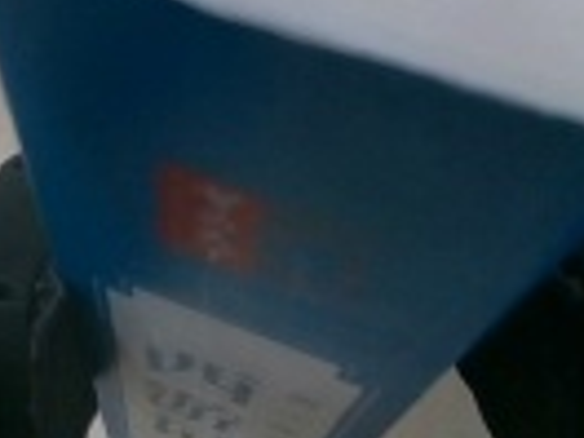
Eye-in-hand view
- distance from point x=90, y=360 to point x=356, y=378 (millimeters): 27
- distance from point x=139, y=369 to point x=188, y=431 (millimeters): 27
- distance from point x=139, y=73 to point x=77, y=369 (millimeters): 46
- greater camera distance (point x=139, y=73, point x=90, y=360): point x=90, y=360
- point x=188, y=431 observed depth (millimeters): 116
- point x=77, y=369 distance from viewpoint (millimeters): 88
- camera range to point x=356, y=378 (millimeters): 80
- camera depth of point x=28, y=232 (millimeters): 86
